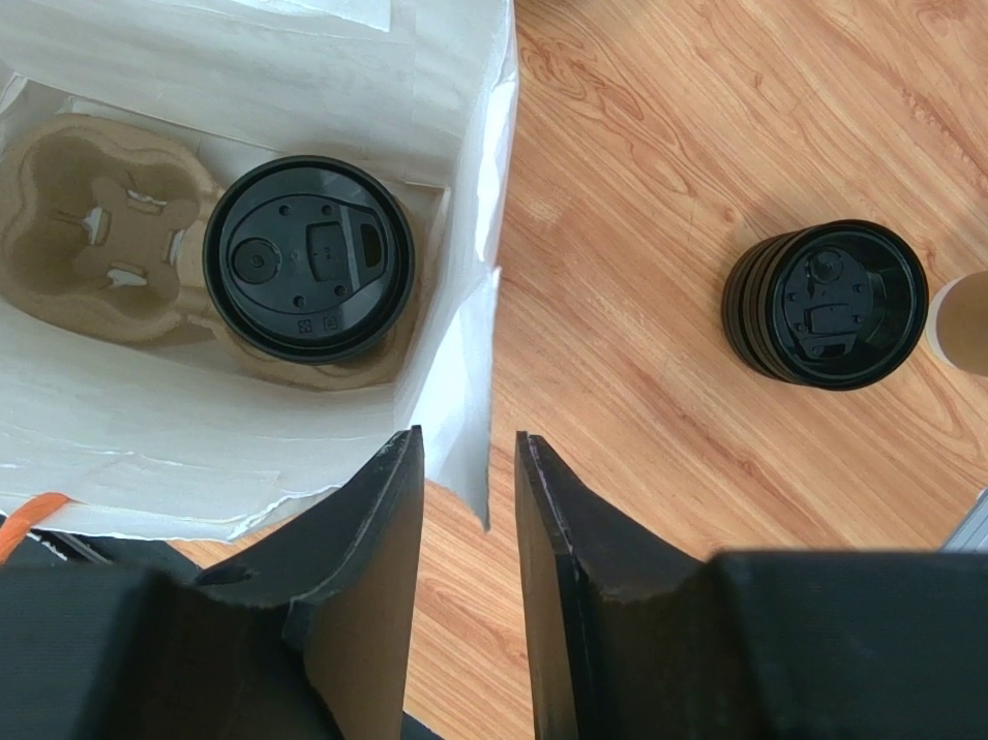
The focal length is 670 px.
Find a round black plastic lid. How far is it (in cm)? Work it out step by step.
Position in the image: (310, 242)
Edges: (204, 259), (414, 259)
Size in the image = 414 - 204 = 210 px
Physical size: about 8.7 cm
Distance from the camera = focal length * physical size / size in the image = 670 * 8.7 / 210 = 27.8 cm
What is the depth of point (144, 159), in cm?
34.4
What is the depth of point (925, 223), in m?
0.43
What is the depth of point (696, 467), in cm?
42.6
